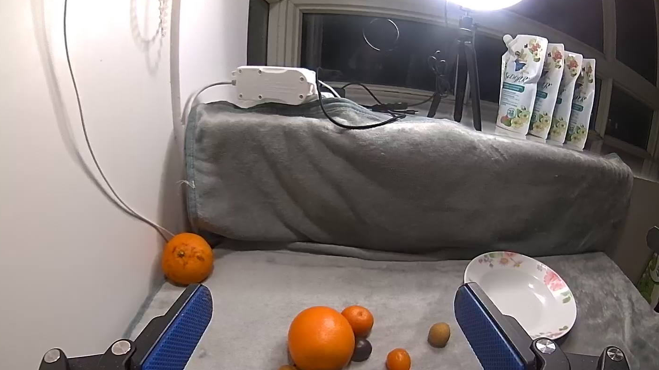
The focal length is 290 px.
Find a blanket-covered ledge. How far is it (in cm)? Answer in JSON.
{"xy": [387, 180], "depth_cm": 37.3}
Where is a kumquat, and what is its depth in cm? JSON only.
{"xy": [397, 361], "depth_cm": 24.9}
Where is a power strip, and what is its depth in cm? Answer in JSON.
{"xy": [271, 86], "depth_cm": 38.1}
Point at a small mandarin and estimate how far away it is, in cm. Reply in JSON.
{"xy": [357, 320], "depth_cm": 28.7}
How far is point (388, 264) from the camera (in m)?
0.416
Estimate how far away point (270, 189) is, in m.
0.404
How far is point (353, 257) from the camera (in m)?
0.431
